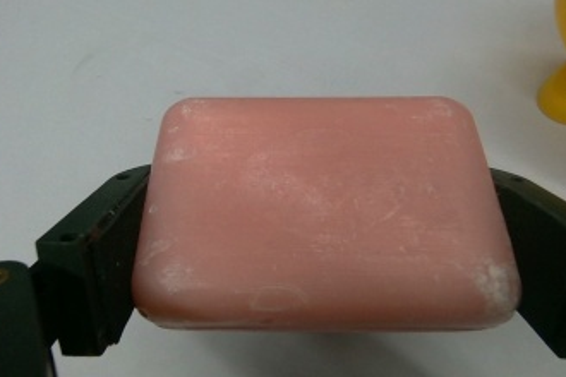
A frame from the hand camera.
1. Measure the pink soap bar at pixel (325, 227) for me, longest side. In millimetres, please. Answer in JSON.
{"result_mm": 71}
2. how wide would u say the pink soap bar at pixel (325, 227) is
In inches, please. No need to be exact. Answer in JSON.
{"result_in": 2}
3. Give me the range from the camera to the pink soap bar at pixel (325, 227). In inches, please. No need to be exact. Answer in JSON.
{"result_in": 3}
